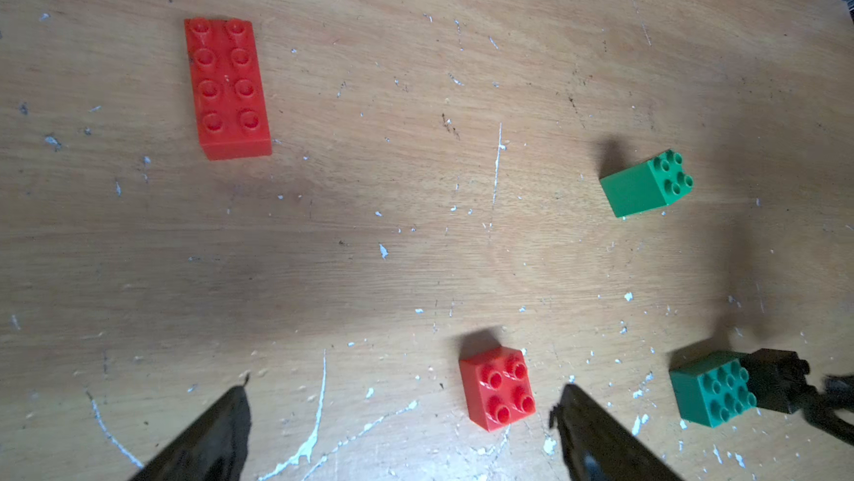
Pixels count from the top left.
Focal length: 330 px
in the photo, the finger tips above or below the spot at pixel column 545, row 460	above
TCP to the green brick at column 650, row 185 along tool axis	15.3 cm
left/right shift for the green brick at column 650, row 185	right: 17.9 cm
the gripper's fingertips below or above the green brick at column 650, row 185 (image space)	below
